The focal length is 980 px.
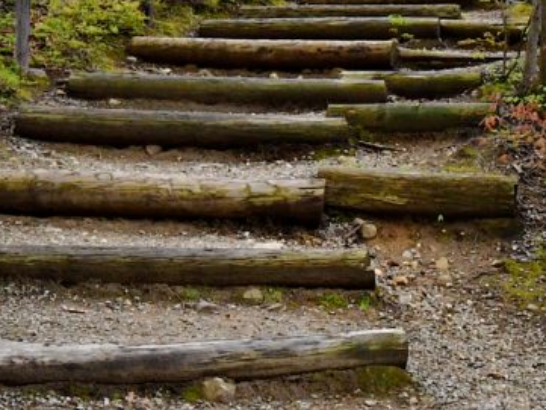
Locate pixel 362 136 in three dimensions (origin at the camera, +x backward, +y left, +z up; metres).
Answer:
(-8.70, -0.80, 0.60)

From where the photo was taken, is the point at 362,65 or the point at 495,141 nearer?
the point at 495,141

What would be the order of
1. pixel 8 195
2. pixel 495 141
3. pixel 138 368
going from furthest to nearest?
pixel 495 141 > pixel 8 195 > pixel 138 368

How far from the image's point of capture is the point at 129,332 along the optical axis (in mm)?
5421

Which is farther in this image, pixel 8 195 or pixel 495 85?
pixel 495 85

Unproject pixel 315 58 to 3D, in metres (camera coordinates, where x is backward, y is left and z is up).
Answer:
(-10.29, -0.45, 1.53)

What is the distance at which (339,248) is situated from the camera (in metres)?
6.53

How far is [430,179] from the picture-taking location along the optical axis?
7202mm

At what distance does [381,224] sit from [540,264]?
46.5 inches

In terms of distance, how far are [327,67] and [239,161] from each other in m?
2.51

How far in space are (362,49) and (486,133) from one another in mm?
2375

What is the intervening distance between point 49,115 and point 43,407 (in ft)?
13.3

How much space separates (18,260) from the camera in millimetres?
5842

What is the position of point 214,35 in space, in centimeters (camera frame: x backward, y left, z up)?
(-1089, 65, 187)

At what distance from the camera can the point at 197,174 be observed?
7486mm

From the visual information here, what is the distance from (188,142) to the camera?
27.2ft

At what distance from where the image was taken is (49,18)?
1019 centimetres

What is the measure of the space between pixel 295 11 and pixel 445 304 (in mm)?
6441

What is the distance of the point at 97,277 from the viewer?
19.5ft

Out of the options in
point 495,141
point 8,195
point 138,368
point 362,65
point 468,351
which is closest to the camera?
point 138,368

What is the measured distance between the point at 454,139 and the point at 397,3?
15.6ft

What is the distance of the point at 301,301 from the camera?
6089 millimetres

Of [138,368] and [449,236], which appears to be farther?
[449,236]
